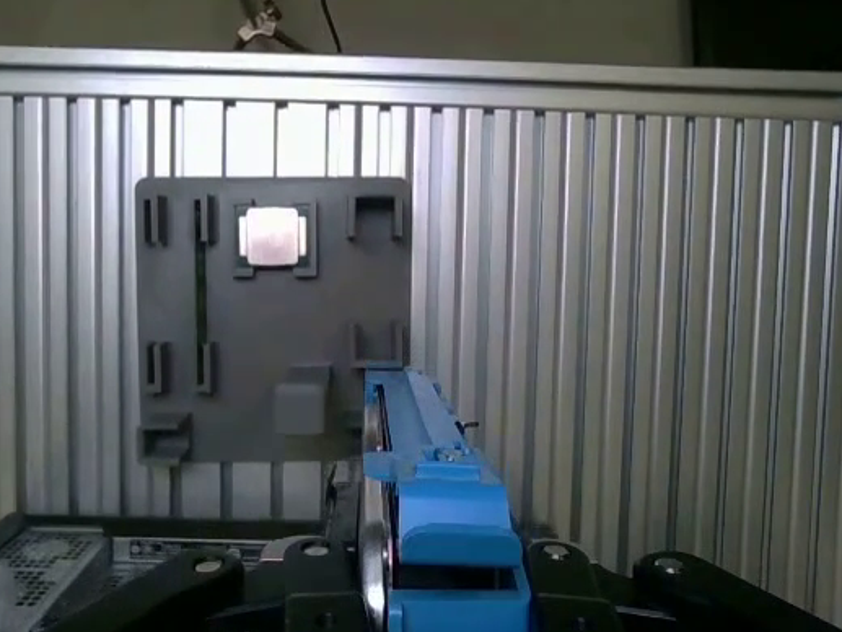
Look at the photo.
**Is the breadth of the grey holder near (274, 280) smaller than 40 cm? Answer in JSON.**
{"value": true}

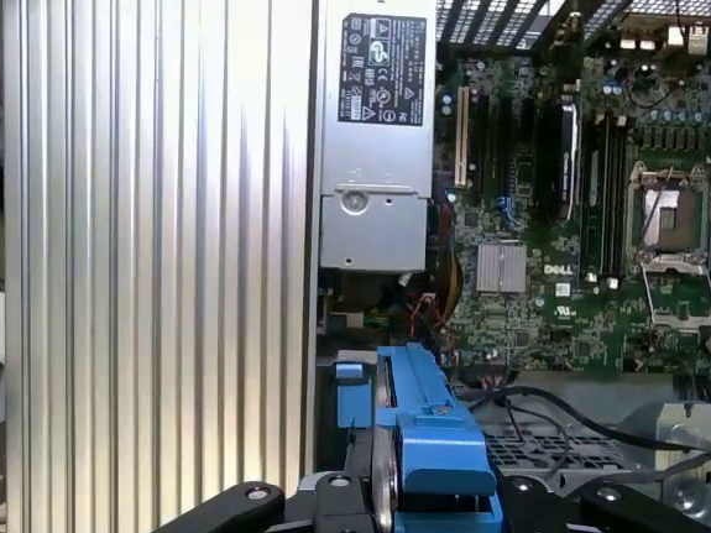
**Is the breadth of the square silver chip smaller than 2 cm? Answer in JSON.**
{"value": false}

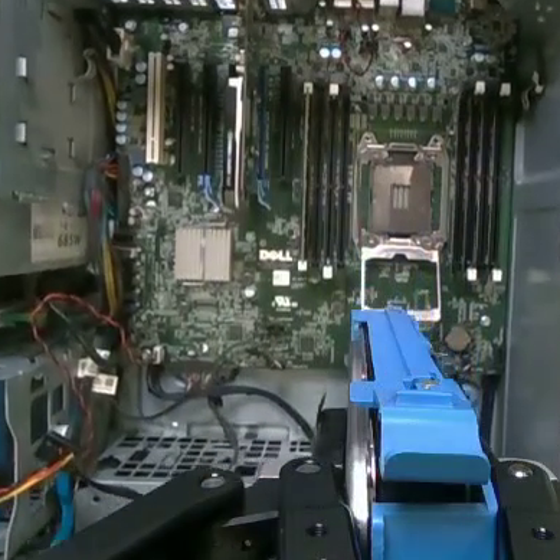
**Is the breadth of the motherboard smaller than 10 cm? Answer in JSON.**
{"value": false}

